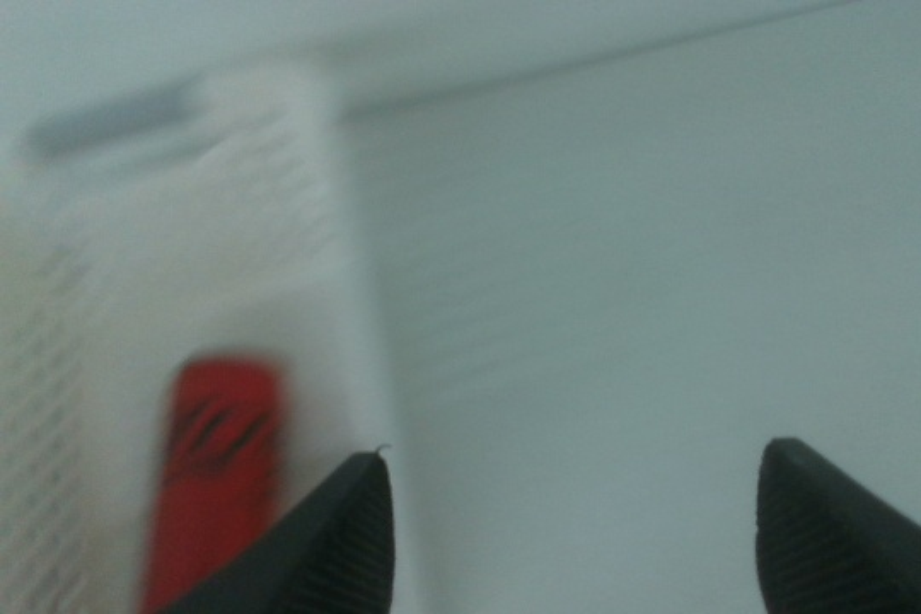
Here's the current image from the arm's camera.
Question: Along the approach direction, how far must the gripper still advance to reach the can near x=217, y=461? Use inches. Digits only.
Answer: 8.4

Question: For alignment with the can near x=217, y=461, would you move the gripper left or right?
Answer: left

